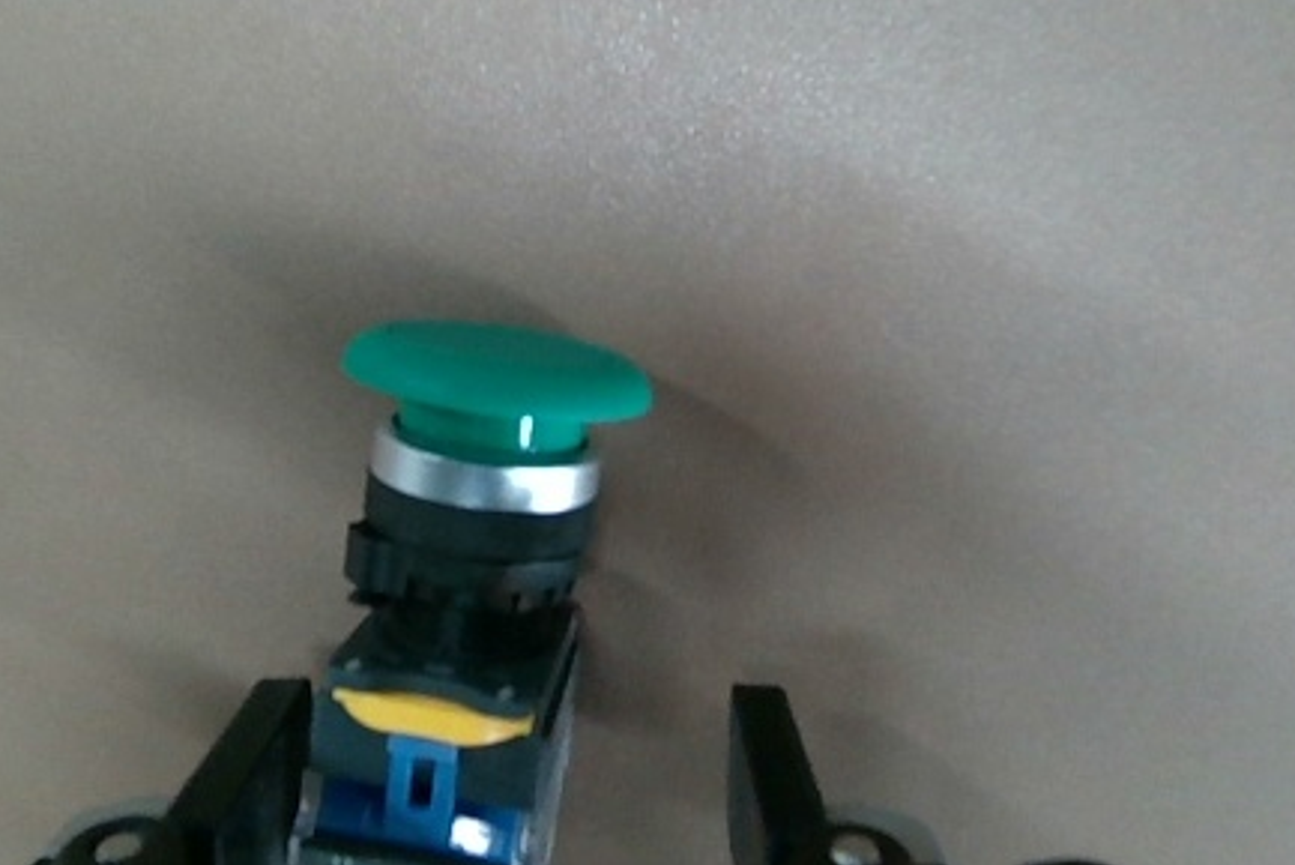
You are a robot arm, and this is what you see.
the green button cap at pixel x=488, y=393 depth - 138 mm
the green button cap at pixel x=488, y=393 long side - 35 mm
